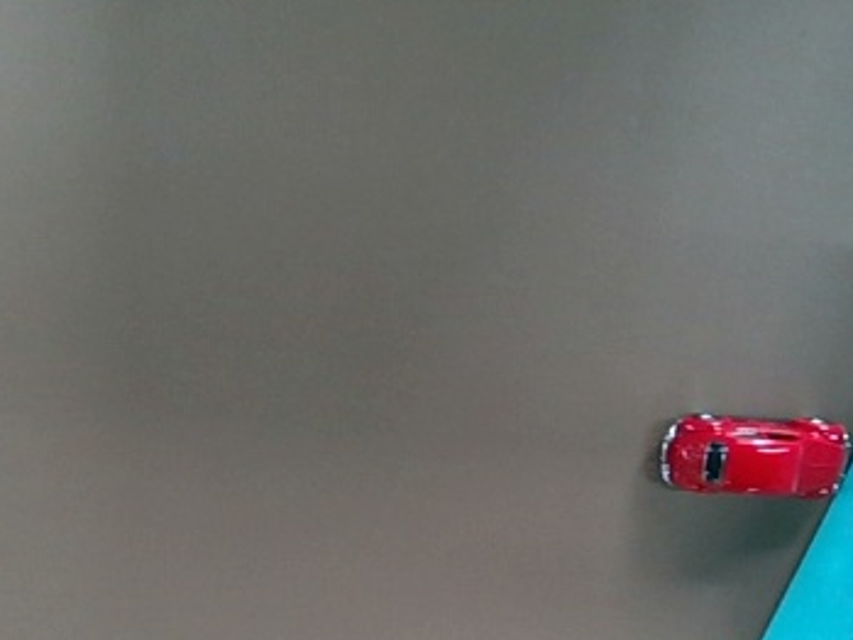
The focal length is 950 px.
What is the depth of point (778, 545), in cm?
58.5
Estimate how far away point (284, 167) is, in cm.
52.0
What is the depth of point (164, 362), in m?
0.551
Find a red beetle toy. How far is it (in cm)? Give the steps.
Location: (714, 455)
Edges: (660, 451), (846, 459)
Size in the image = √((846 − 660)² + (459 − 451)²) = 186 px
Actual size ≈ 10.2 cm
Distance = focal length × actual size / size in the image = 950 × 10.2 / 186 = 52.1 cm
